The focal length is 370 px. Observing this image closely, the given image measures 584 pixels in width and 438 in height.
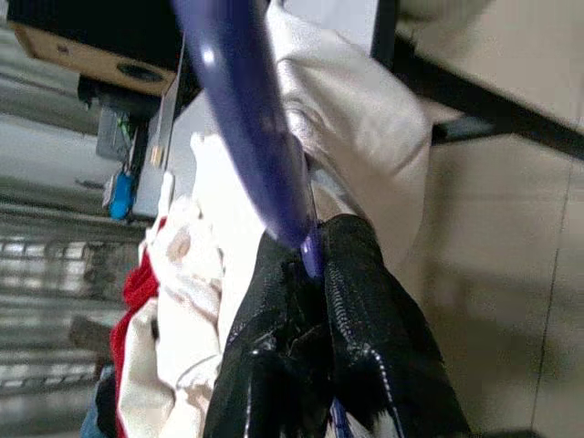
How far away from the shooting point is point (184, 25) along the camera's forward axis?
0.190ft

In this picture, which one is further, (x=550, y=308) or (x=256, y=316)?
(x=550, y=308)

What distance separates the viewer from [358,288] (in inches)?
2.47

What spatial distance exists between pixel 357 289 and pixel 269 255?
1.9 cm

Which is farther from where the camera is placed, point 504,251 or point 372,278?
point 504,251

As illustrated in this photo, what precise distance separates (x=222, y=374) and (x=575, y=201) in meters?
0.88

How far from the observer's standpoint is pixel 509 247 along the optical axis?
31.99 inches

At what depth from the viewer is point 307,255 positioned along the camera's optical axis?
0.07 meters

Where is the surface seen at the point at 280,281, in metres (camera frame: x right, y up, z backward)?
(-0.002, -0.012, -0.066)

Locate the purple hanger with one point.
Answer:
[247,128]

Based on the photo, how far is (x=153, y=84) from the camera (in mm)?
966

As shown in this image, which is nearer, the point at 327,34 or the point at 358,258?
the point at 358,258

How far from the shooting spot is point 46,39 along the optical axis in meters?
0.79

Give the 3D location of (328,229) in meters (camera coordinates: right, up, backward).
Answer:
(0.008, -0.003, -0.080)

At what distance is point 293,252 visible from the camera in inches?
2.86

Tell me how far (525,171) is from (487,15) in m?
0.44

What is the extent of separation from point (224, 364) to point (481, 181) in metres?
0.95

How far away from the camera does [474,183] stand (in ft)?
2.95
